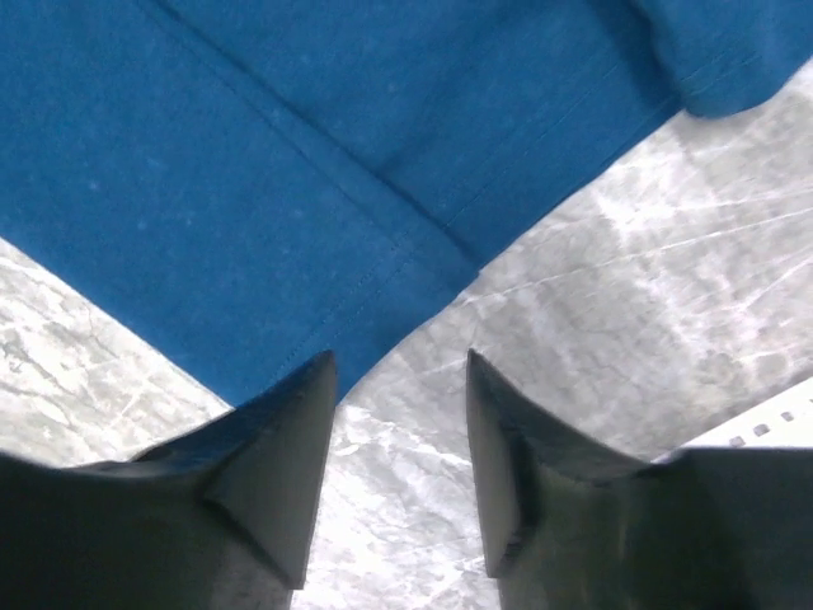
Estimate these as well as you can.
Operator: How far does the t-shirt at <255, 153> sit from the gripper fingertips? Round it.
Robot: 8 cm
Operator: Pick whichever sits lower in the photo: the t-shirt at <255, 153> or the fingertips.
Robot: the fingertips
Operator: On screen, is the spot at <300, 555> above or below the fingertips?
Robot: below
